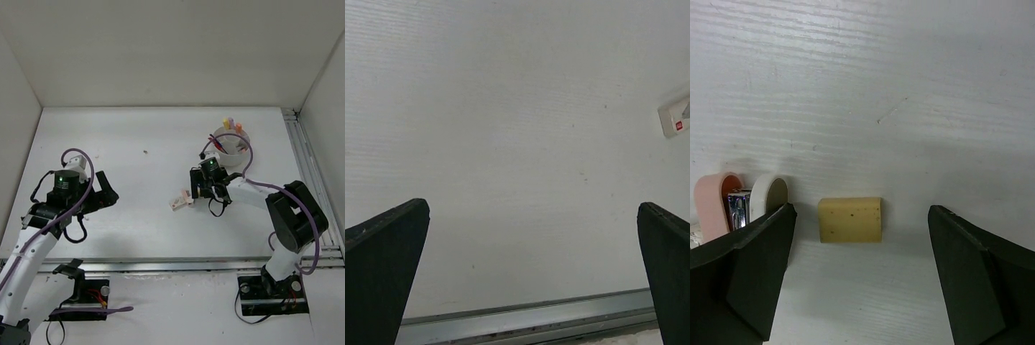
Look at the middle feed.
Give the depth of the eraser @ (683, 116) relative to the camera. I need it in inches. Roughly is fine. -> 14
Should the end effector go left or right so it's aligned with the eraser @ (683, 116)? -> right
